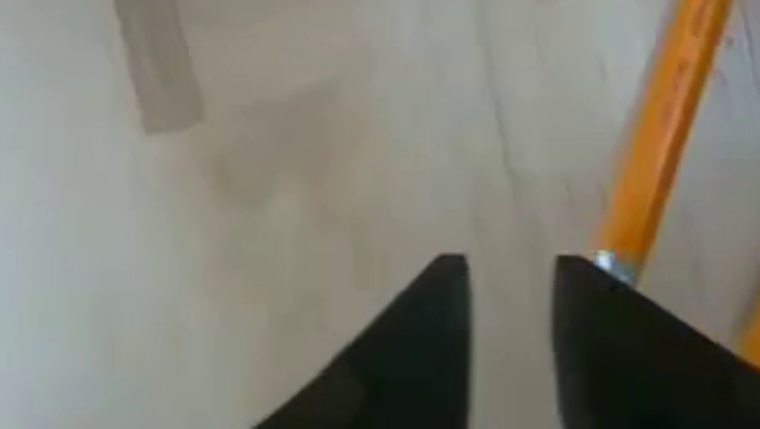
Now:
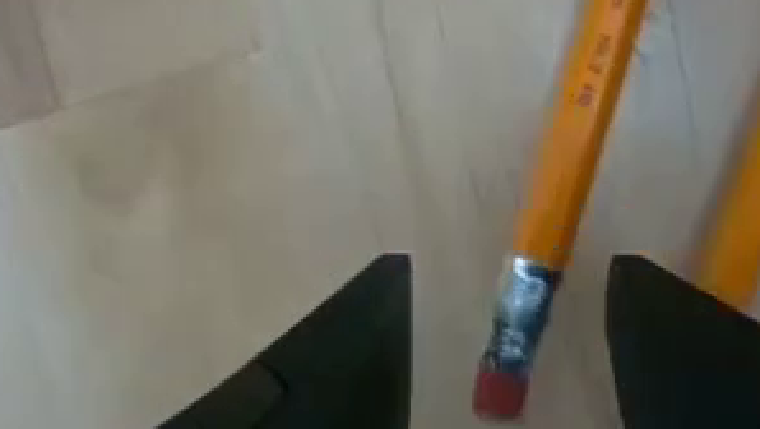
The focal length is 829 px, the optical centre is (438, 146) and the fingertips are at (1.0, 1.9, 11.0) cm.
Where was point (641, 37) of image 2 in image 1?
[718, 57]
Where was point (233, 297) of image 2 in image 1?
[350, 290]
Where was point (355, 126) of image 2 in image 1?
[460, 140]
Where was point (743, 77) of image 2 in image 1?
out of view
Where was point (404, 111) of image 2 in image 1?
[504, 127]
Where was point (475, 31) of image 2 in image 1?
[569, 58]
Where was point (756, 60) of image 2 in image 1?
out of view
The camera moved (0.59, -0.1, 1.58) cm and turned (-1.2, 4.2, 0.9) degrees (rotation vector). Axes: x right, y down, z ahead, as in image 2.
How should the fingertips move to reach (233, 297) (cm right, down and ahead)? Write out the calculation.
Match in image 1: (350, 290)
Lens distortion: small
Without the rotation = (350, 290) rotated by (1.2, -4.2, -0.9) degrees = (291, 275)
Disparity in x = 291 - 233 = 58 px
Pixels from centre = 291 - 438 = -147 px
Depth = (focal length * move right - pixels from centre * move ahead) / disparity = (829 * 0.59 - (-147) * 1.58) / 58 = (489.11 - (-232.26)) / 58 = 721.37 / 58 = 12.4 cm
Right of the camera = (x - centre x) * depth / focal length = (233 - 438) * 12.4 / 829 = -3.1 cm
Down from the camera = (y - centre y) * depth / focal length = (297 - 146) * 12.4 / 829 = 2.3 cm
From the fingertips = (right, down, depth) - fingertips = (-3.1, 2.3, 12.4) - (1.0, 1.9, 11.0) = (-4.1, 0.4, 1.4) cm
Between the fingers? maybe
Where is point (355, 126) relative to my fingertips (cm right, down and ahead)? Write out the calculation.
Match in image 1: (460, 140)
Lens distortion: small
Without the rotation = (460, 140) rotated by (1.2, -4.2, -0.9) degrees = (399, 123)
Disparity in x = 399 - 355 = 44 px
Pixels from centre = 399 - 438 = -39 px
Depth = (focal length * move right - pixels from centre * move ahead) / disparity = (829 * 0.59 - (-39) * 1.58) / 44 = (489.11 - (-61.62)) / 44 = 550.73 / 44 = 12.5 cm
Right of the camera = (x - centre x) * depth / focal length = (355 - 438) * 12.5 / 829 = -1.3 cm
Down from the camera = (y - centre y) * depth / focal length = (126 - 146) * 12.5 / 829 = -0.3 cm
From the fingertips = (right, down, depth) - fingertips = (-1.3, -0.3, 12.5) - (1.0, 1.9, 11.0) = (-2.3, -2.2, 1.5) cm
Between the fingers? no
